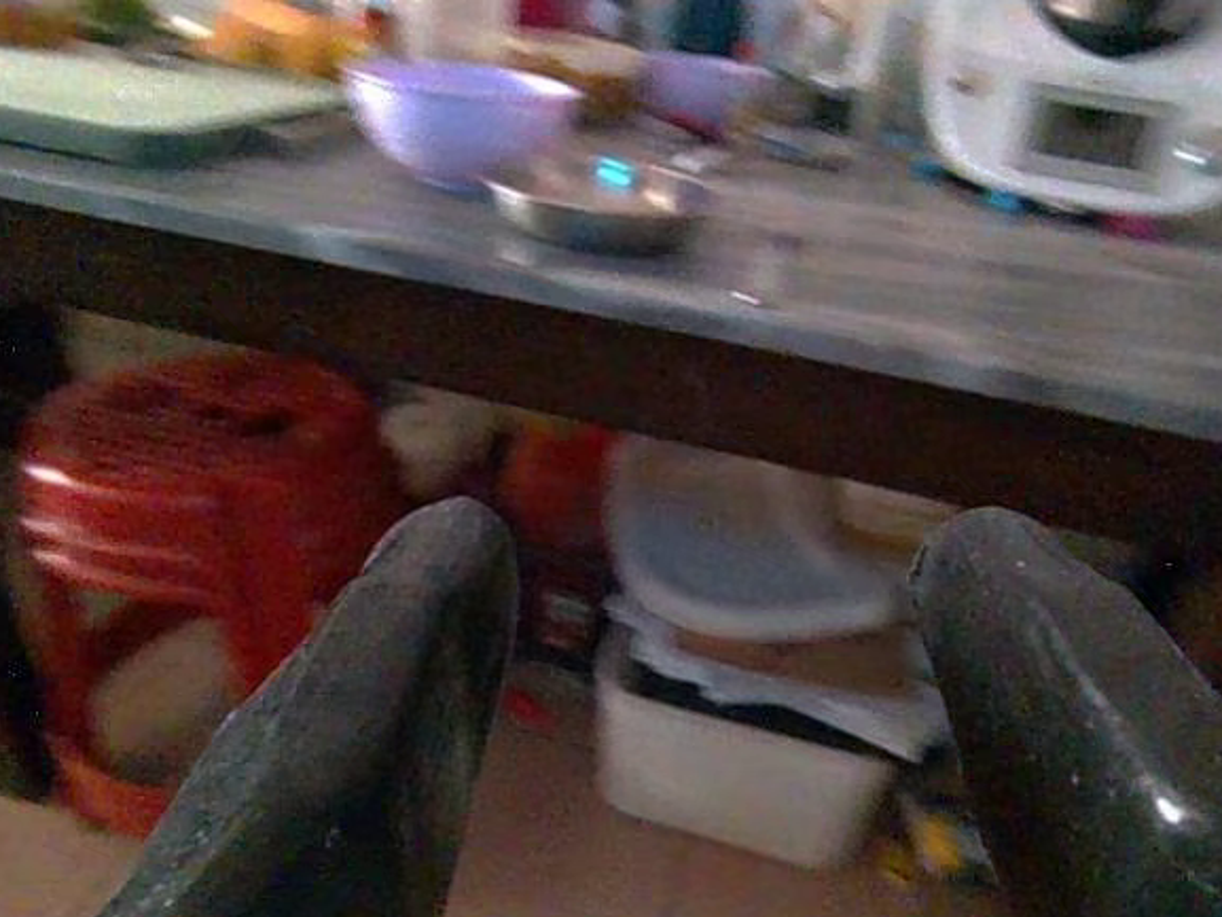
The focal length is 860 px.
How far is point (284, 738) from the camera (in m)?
0.061
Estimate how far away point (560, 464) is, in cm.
104.2
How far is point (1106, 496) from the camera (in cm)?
42.6
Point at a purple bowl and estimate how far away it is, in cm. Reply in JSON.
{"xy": [456, 132], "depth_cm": 49.5}
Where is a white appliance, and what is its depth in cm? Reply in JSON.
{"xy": [1167, 128], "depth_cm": 69.4}
